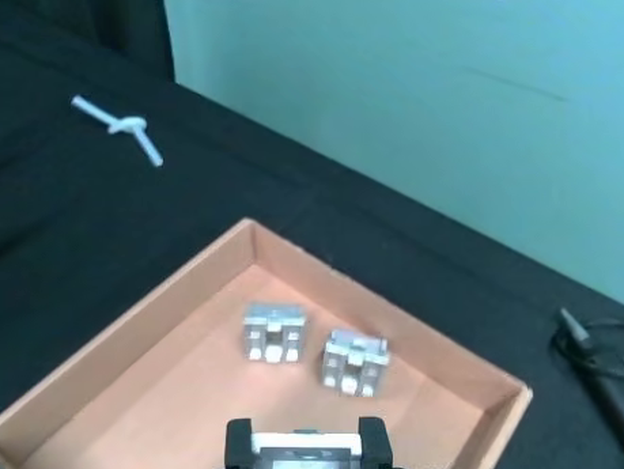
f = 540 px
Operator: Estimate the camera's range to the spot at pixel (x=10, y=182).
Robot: About 429 mm
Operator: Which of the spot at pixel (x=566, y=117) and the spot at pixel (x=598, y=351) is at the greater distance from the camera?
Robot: The spot at pixel (x=566, y=117)
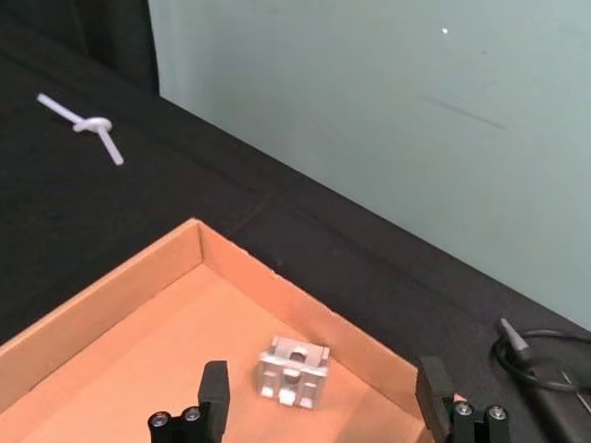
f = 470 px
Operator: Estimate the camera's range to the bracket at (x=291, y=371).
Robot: About 237 mm
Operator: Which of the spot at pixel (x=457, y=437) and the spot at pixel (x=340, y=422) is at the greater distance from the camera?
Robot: The spot at pixel (x=340, y=422)
